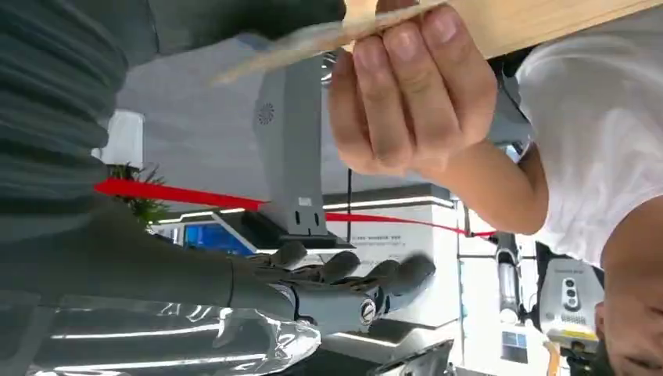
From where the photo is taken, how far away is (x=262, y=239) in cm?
112.5

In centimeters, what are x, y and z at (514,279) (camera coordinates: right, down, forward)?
(97.9, 47.5, 179.9)

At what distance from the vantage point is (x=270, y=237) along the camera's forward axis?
1.14 metres

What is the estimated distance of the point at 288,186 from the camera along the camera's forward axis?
121.0 cm

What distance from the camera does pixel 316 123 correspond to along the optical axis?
4.514 feet

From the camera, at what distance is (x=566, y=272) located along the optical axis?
1547mm

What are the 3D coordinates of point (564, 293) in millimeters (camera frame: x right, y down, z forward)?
(1067, 471, 1535)

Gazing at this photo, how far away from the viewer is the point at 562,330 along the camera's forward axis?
151.2cm

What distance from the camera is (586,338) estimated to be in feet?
4.80

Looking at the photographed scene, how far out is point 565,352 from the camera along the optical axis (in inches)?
61.06

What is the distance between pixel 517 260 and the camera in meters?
1.83
